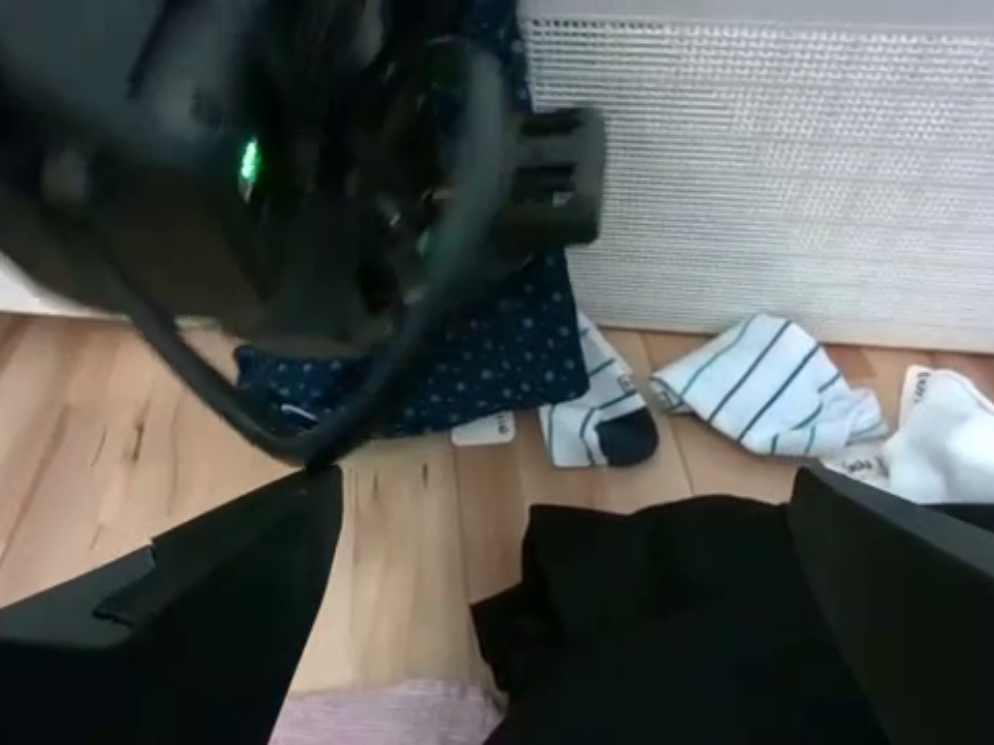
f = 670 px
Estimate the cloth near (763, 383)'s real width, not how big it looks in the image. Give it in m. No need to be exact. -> around 0.10 m
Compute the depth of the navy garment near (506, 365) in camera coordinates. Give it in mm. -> around 349 mm
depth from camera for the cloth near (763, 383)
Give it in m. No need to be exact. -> around 0.36 m
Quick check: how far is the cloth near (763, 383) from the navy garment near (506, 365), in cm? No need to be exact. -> around 14 cm
